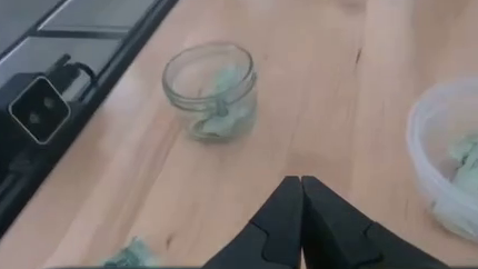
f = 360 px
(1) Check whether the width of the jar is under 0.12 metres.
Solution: yes
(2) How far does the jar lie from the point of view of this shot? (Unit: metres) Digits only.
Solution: 0.287
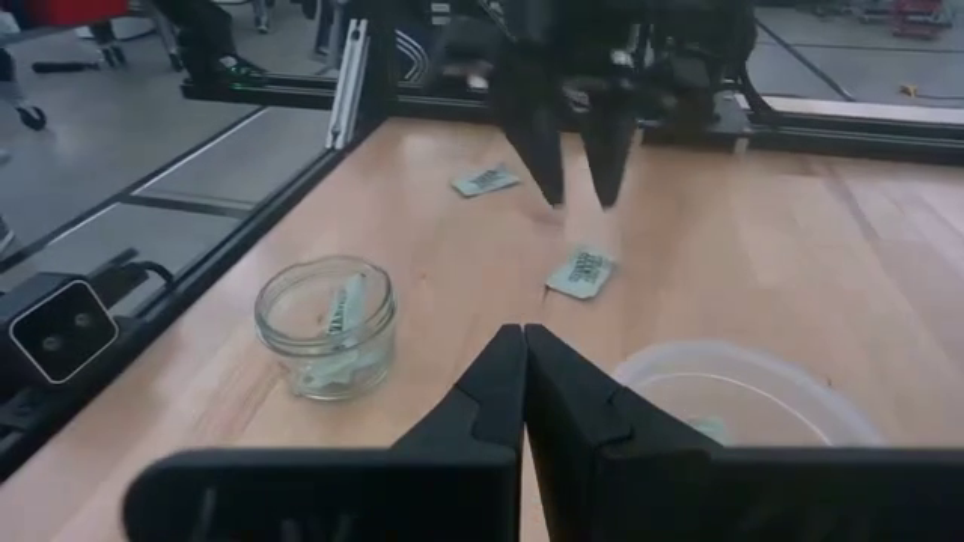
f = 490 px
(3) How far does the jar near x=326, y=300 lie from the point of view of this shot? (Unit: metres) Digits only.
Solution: 0.279
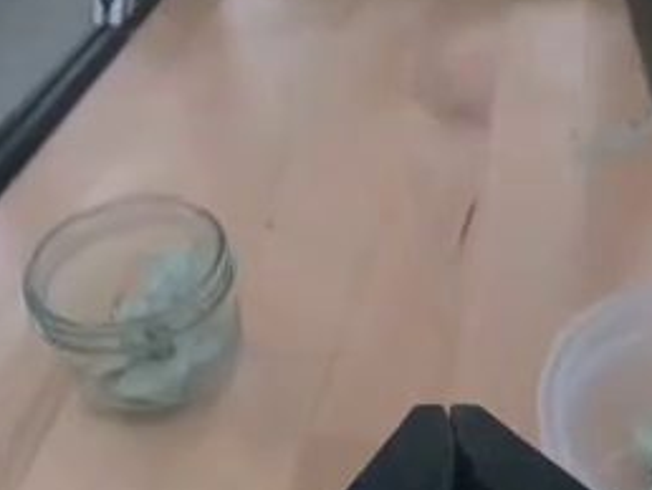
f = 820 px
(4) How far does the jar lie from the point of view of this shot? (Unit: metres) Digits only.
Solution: 0.298
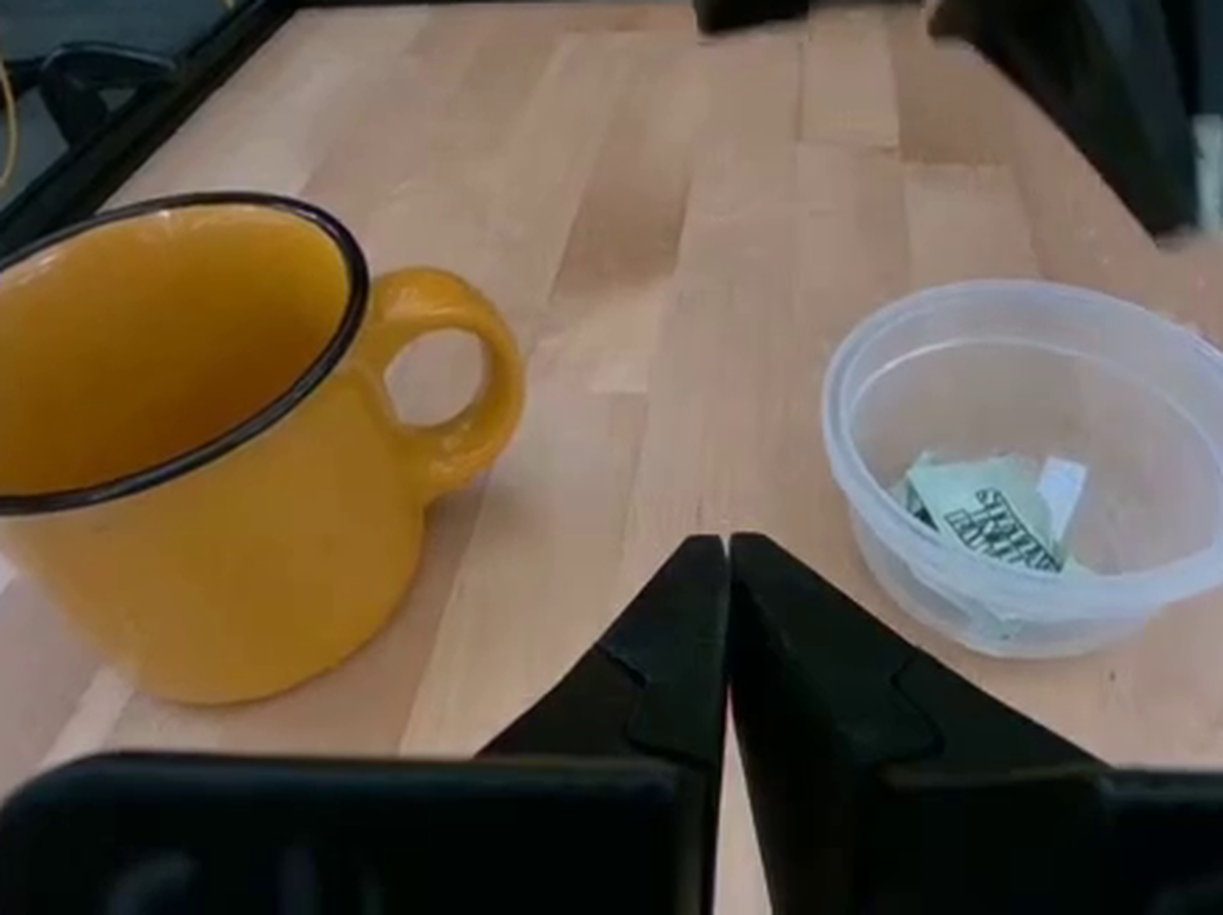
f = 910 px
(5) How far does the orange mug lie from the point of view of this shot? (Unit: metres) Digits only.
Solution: 0.259
